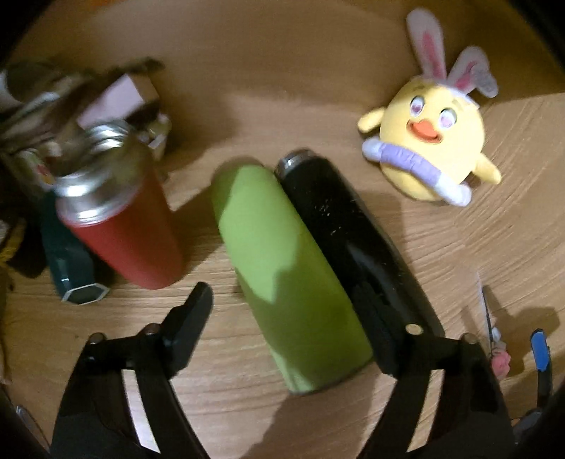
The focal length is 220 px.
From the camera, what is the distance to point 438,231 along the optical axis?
0.26m

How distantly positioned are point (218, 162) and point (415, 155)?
0.23 m

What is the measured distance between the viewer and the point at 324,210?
15.7 centimetres

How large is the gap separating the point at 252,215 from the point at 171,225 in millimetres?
59

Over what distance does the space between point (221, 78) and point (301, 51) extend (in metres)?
0.10

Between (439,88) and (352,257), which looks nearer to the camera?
(352,257)

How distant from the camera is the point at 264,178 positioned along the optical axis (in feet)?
0.52

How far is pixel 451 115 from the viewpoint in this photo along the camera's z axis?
0.558ft

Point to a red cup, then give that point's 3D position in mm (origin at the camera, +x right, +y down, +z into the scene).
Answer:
(124, 219), at (-75, -4, 83)

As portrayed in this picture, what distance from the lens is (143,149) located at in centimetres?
8.7

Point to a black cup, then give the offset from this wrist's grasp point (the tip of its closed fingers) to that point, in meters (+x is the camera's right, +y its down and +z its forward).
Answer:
[353, 244], offset (0.049, -0.024, 0.011)

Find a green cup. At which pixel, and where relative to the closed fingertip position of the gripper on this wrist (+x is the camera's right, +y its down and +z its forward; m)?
[283,261], offset (0.001, -0.015, -0.007)

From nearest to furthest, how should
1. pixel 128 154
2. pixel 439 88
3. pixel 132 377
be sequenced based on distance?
pixel 128 154 → pixel 132 377 → pixel 439 88

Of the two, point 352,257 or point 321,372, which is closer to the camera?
point 321,372

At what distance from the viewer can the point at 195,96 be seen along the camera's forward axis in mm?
216

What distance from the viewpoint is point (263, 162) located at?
0.839 ft

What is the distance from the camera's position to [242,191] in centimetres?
14.7

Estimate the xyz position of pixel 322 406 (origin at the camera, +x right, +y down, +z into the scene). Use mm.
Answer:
(32, 141, 126)

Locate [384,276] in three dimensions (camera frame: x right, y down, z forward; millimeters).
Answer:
(68, 33, 130)

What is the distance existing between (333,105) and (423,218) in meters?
0.21
